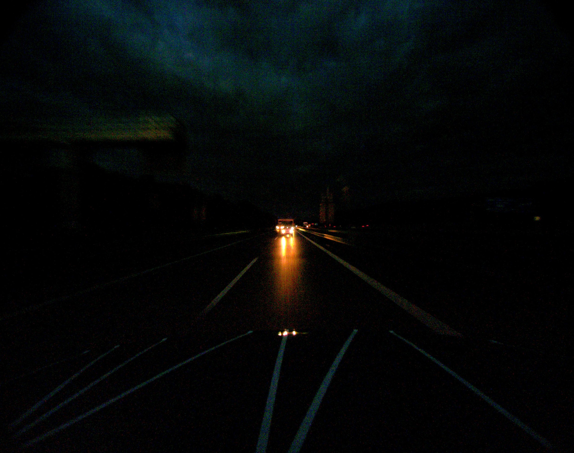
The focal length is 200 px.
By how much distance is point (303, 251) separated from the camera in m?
12.5

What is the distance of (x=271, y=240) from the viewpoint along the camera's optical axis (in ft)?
75.0

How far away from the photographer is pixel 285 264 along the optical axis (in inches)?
340

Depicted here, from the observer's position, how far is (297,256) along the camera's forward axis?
10.7 m

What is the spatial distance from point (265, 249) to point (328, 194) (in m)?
13.3

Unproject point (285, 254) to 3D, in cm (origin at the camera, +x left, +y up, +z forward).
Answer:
(8, -159, 1151)

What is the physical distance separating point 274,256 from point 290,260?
1.75 m

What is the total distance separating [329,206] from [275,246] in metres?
11.5

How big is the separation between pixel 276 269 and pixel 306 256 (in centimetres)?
321

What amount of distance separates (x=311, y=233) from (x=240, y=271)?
20.4 meters

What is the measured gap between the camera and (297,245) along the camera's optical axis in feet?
54.9

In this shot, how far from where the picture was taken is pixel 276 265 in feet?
27.8

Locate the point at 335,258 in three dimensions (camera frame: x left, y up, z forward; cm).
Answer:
(-236, -155, 986)

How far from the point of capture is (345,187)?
1361 centimetres

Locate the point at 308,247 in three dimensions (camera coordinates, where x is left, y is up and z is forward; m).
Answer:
(-1.58, -1.53, 14.95)

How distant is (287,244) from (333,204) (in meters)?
9.88

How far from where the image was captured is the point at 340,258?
9771mm

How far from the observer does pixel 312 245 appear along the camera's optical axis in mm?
15844
